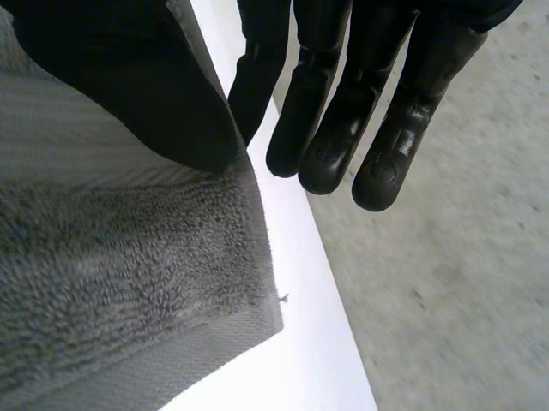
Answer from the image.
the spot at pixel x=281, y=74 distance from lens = 0.566 meters
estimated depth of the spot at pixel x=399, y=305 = 0.490 meters
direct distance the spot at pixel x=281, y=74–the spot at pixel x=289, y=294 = 0.368 meters
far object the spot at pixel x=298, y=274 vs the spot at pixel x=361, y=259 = The spot at pixel x=361, y=259
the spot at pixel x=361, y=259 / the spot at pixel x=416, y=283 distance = 0.083 meters
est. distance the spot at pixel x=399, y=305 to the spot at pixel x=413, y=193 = 0.165 meters
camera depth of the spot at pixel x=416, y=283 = 0.483 meters
